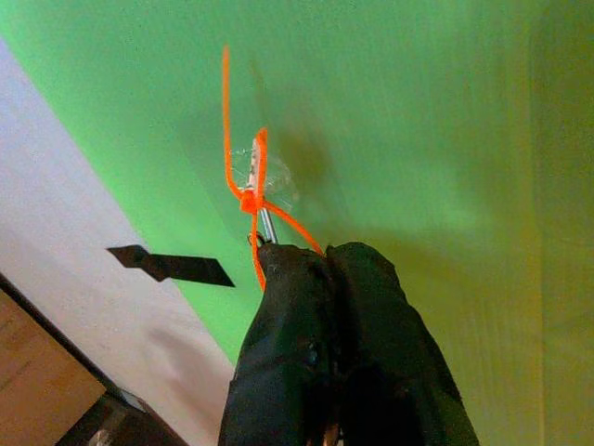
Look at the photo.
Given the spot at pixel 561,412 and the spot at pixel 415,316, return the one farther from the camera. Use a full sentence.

Between the spot at pixel 561,412 and the spot at pixel 415,316, the more distant from the lens is the spot at pixel 561,412.

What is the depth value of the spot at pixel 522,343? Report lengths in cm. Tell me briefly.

The depth of the spot at pixel 522,343 is 10.8cm.

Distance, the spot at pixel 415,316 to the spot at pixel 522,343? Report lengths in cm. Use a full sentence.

The distance from the spot at pixel 415,316 to the spot at pixel 522,343 is 5.9cm.

